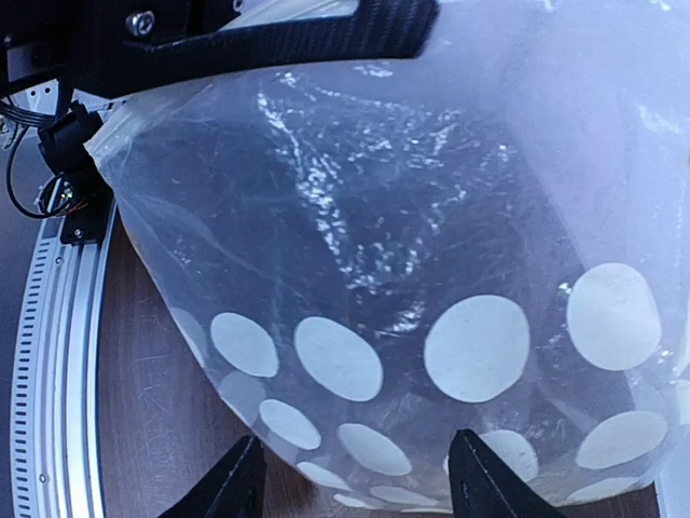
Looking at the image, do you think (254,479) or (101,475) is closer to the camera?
(254,479)

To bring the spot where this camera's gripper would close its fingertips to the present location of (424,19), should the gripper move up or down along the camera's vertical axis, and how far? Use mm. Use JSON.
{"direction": "up", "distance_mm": 100}

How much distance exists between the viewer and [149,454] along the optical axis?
29.8 centimetres

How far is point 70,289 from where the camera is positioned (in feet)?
1.20

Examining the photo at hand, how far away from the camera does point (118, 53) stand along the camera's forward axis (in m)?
0.06

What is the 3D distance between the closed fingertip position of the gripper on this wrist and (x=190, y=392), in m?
0.32

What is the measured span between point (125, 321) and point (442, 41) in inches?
16.84

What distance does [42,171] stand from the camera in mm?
442

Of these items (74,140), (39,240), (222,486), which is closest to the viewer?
(222,486)

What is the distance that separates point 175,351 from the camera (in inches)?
14.18

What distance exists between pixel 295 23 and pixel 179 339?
38.0cm

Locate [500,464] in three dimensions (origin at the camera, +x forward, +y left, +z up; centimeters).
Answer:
(6.9, -3.4, -4.7)

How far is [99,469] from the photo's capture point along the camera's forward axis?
0.902 ft

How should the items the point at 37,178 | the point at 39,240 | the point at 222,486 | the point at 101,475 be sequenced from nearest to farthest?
1. the point at 222,486
2. the point at 101,475
3. the point at 39,240
4. the point at 37,178

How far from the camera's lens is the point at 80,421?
0.967 ft

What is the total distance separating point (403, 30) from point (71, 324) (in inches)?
18.29

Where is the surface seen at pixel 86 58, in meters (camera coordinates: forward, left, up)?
(0.063, 0.063, 0.047)

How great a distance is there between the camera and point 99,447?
0.29 meters

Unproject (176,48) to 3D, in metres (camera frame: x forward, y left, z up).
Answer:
(0.064, 0.038, 0.045)

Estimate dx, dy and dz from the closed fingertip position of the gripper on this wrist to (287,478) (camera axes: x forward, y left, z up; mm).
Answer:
(222, 64, -166)

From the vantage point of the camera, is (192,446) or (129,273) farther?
(129,273)

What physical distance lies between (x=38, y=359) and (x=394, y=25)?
486mm

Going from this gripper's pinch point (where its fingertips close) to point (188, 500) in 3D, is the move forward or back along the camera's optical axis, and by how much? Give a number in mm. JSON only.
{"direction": "back", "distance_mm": 34}

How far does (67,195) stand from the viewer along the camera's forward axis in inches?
17.12

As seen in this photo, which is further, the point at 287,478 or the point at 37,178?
the point at 37,178

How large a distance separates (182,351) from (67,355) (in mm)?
151

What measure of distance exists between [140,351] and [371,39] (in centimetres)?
40.1
